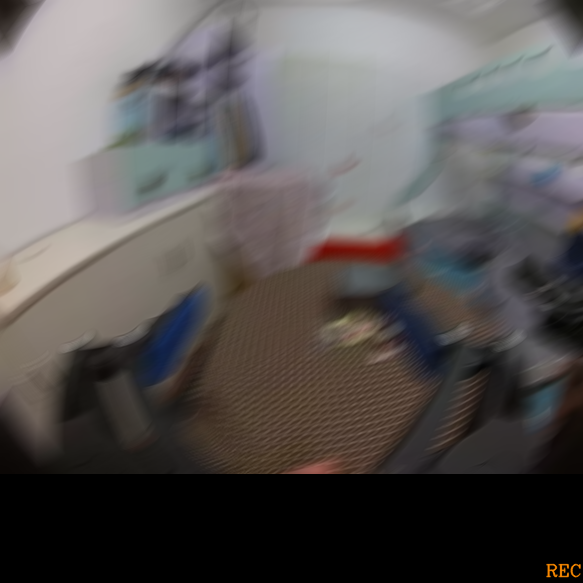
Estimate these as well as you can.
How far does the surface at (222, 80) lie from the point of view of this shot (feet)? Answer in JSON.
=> {"estimate_ft": 4.6}
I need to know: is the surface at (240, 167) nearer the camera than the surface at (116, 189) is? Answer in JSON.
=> {"estimate": false}
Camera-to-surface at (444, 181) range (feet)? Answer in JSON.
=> {"estimate_ft": 5.3}
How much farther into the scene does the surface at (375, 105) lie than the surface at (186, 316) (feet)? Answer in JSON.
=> {"estimate_ft": 4.8}
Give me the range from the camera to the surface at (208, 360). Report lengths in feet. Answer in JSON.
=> {"estimate_ft": 0.9}
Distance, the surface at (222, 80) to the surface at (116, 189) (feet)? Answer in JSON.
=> {"estimate_ft": 4.0}
